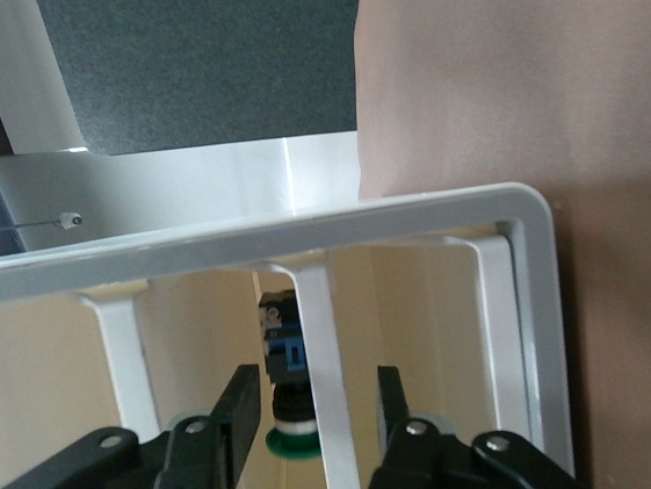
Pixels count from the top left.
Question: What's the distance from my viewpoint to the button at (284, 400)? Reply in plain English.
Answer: Roughly 0.215 m.

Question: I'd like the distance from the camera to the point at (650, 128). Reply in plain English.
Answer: It's about 0.116 m away.

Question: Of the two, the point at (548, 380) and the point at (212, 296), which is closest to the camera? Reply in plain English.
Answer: The point at (548, 380), it seems.

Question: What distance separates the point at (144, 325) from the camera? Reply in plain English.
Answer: Somewhere near 0.159 m.

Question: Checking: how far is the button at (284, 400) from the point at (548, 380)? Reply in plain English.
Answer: Estimated: 0.116 m.

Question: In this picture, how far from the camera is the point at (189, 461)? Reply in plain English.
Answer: 0.098 m or so.

